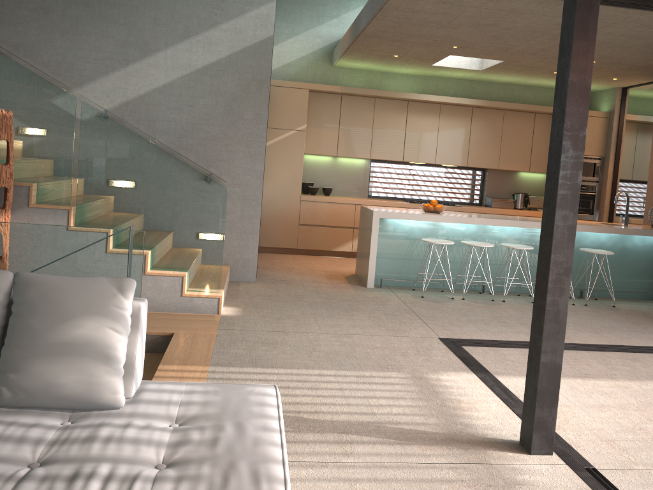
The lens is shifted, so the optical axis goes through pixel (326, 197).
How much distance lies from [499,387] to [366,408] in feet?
3.38

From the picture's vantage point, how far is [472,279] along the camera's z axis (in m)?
6.87

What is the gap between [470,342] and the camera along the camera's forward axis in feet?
15.5

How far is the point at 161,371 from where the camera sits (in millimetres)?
3569

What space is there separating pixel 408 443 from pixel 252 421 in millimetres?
1109

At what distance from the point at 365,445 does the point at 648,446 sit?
1605 mm

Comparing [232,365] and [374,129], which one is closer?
[232,365]

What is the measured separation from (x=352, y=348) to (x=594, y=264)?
418cm

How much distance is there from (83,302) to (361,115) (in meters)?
6.90

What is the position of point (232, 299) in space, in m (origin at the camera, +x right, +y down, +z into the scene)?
(-0.92, 1.00, 5.51)

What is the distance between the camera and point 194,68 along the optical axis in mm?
6143

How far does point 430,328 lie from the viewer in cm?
505

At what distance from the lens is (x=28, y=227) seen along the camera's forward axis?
9.06 feet

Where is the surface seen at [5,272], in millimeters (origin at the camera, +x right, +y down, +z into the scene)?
(-1252, 292, 2197)

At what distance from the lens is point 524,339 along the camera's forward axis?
4.93 metres

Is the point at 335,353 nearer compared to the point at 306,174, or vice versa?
the point at 335,353

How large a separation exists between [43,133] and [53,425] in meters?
3.38

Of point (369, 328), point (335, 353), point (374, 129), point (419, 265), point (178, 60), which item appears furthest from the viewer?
point (374, 129)

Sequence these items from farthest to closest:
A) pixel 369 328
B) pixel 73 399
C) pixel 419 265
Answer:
pixel 419 265
pixel 369 328
pixel 73 399

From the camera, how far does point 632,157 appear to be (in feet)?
30.5

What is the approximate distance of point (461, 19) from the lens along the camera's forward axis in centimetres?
569

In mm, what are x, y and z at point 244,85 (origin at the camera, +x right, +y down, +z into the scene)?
(-905, -1242, 6223)

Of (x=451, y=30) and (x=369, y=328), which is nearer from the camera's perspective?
(x=369, y=328)
